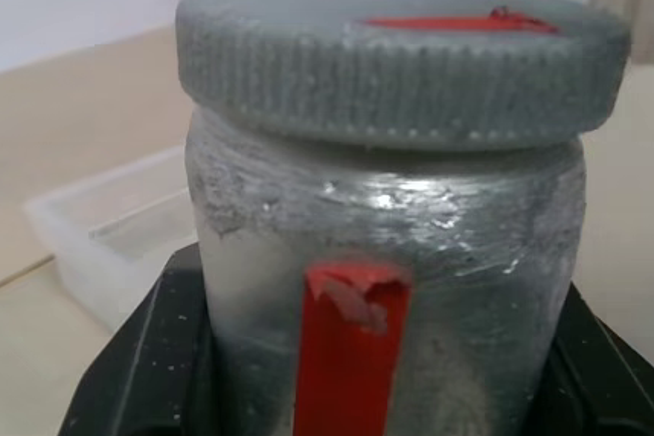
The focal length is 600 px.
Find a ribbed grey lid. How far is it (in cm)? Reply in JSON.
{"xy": [430, 92], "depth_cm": 5.2}
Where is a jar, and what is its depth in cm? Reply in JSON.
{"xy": [392, 119], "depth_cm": 5.2}
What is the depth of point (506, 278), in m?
0.058
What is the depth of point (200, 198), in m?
0.063
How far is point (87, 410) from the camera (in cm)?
6.0
